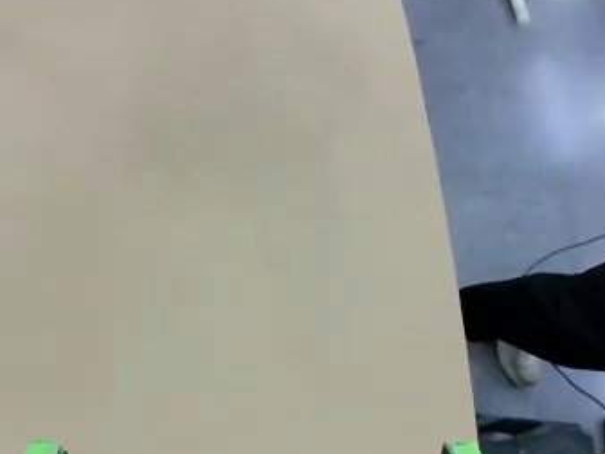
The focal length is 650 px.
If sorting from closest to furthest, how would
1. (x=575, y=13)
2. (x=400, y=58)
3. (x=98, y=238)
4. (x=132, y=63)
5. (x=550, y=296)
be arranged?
(x=98, y=238) → (x=132, y=63) → (x=400, y=58) → (x=550, y=296) → (x=575, y=13)

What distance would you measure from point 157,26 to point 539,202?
66.15 inches

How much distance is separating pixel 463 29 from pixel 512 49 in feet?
0.706

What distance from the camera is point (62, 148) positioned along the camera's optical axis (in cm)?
63.7

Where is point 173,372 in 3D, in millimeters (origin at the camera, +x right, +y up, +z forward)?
(-124, -140, 611)

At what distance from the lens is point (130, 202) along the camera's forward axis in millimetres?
647

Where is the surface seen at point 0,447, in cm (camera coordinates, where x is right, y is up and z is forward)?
(-27.3, -19.9, 52.6)

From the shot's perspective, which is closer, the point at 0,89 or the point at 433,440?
the point at 0,89

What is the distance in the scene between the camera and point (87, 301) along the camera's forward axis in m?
0.600

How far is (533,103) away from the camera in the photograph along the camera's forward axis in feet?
7.356

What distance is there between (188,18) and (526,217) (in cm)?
158.5

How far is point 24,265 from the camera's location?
1.928 ft

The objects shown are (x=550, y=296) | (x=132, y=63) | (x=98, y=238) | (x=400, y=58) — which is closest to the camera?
(x=98, y=238)

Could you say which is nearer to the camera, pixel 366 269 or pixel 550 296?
pixel 366 269

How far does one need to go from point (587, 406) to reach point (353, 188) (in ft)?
5.210

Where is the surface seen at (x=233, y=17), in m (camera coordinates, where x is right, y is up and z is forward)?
(-0.079, 0.256, 0.764)

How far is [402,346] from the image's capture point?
2.349ft

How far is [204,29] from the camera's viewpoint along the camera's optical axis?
29.29 inches

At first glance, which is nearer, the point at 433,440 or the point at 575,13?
the point at 433,440

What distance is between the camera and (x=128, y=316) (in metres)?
0.611

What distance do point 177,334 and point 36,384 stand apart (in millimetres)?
146

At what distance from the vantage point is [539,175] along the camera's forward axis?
2.137m

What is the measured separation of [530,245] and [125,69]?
5.378ft
